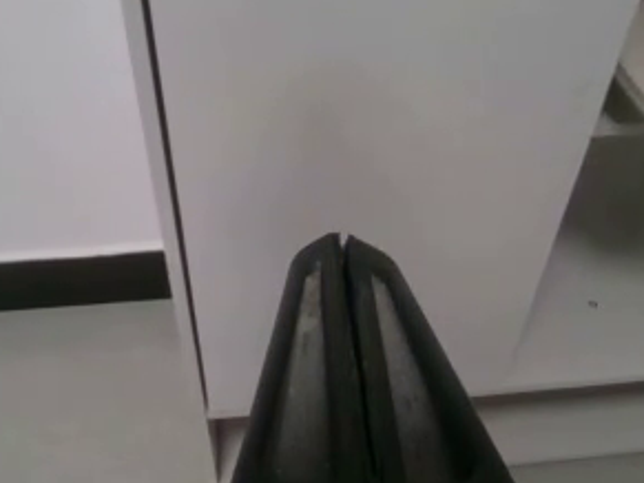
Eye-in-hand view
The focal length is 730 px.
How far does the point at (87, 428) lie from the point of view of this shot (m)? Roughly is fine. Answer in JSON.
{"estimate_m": 0.66}
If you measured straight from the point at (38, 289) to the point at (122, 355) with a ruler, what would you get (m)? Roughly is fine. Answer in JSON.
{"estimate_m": 0.12}
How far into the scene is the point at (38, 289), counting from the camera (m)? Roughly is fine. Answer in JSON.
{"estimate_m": 0.73}
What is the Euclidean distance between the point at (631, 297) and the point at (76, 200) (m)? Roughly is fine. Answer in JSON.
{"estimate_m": 0.51}
